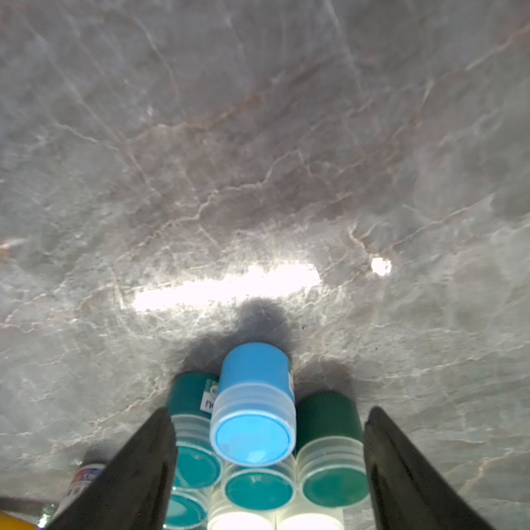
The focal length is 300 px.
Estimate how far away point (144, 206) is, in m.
0.110
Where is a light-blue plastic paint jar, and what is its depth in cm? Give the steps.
Position in the image: (253, 418)
Opposite edges: (213, 404), (294, 404)
Apparent span = 294 - 213 = 81 px
Actual span ≈ 3.2 cm
Distance from the camera = focal length · actual span / apparent span = 300 · 3.2 / 81 = 11.9 cm
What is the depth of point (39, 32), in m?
0.087
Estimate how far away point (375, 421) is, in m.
0.093
